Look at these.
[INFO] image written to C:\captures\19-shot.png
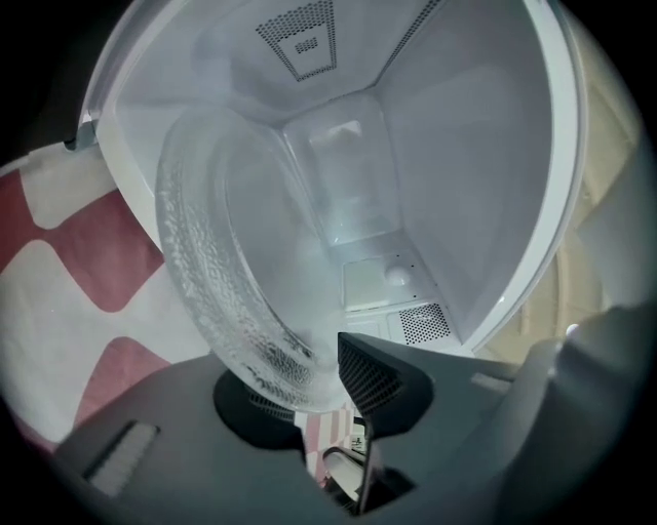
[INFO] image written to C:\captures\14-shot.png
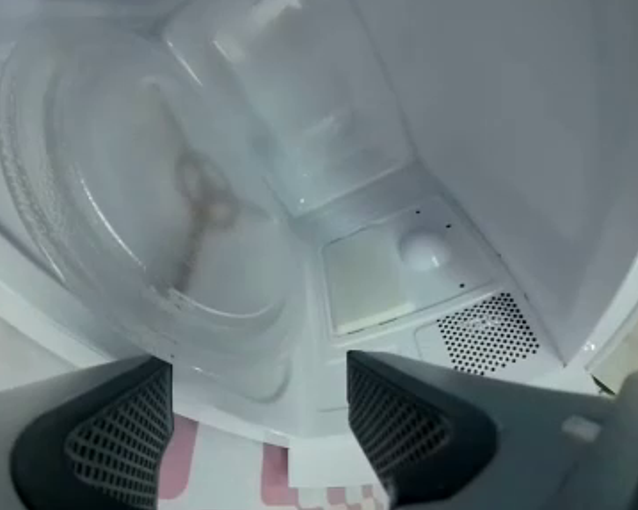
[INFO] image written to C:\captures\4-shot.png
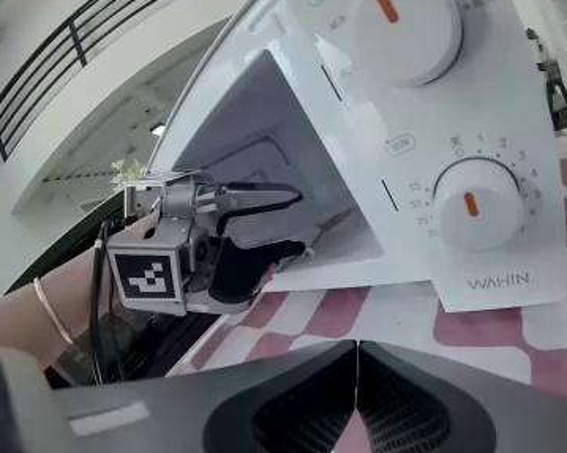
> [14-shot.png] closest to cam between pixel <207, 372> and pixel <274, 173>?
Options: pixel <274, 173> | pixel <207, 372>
pixel <207, 372>
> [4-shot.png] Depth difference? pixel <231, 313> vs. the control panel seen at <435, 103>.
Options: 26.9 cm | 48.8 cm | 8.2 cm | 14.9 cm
14.9 cm
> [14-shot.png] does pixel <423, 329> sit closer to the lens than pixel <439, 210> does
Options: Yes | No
Yes
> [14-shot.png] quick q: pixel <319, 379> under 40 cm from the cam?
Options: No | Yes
Yes
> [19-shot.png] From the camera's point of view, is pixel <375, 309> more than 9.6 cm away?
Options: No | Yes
Yes
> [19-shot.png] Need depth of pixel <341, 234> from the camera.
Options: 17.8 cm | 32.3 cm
32.3 cm
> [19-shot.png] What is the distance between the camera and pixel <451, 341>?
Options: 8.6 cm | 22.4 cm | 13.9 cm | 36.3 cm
13.9 cm
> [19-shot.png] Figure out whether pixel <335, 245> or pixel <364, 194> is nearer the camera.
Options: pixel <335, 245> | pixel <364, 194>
pixel <364, 194>
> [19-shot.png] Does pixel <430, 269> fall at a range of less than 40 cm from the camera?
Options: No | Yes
Yes
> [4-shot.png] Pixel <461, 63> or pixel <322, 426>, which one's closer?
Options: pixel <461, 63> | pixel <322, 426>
pixel <461, 63>
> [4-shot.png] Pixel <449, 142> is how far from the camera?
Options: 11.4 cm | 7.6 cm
7.6 cm
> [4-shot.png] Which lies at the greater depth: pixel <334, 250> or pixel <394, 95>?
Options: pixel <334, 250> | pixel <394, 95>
pixel <334, 250>
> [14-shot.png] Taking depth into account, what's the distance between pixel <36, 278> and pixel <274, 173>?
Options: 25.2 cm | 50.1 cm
25.2 cm
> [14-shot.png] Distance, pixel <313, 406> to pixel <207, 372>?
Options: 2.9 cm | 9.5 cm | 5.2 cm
9.5 cm
